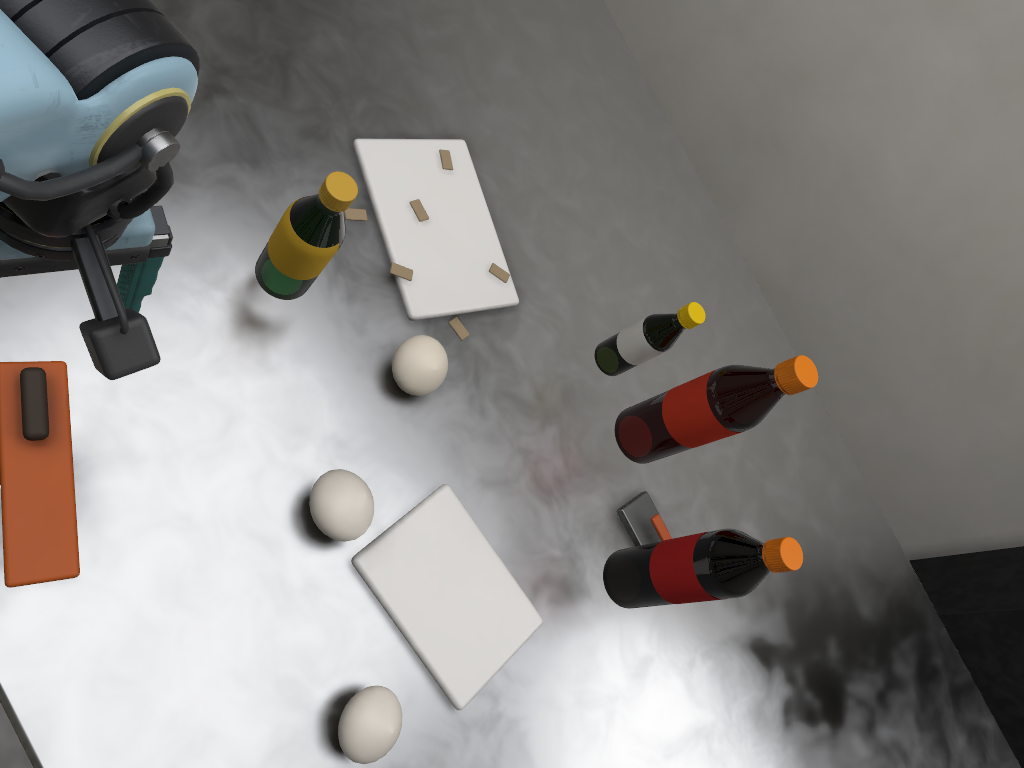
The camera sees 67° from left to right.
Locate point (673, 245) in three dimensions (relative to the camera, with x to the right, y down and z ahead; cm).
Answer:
(23.1, -19.8, 111.0)

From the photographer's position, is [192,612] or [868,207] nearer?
[192,612]

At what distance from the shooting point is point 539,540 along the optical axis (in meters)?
0.85

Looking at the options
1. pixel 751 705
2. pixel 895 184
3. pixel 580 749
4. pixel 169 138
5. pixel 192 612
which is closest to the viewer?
pixel 169 138

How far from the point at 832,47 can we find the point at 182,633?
161.4 cm

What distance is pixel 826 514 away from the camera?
1.11m

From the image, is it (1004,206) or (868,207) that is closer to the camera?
(1004,206)

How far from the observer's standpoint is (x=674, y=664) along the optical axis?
35.03 inches

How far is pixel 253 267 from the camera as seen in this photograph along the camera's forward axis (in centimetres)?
77.0

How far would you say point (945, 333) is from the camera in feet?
5.41

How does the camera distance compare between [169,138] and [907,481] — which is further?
[907,481]

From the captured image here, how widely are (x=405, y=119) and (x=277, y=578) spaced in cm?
54.8

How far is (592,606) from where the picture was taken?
856mm

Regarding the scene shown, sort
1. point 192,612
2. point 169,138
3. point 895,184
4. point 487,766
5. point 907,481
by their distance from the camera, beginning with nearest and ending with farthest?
point 169,138 < point 192,612 < point 487,766 < point 895,184 < point 907,481

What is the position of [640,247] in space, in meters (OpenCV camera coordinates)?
(0.178, -0.189, 1.073)

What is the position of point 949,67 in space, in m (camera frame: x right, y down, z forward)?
(0.825, -0.597, 1.463)

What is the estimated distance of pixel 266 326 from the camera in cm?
75.8

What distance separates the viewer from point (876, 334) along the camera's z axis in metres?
1.76

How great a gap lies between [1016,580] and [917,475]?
13.02 inches

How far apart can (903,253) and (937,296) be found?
4.48 inches

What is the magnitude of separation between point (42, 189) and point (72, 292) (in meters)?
0.49

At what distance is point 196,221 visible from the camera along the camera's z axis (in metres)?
0.75

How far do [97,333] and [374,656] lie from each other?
0.48 meters
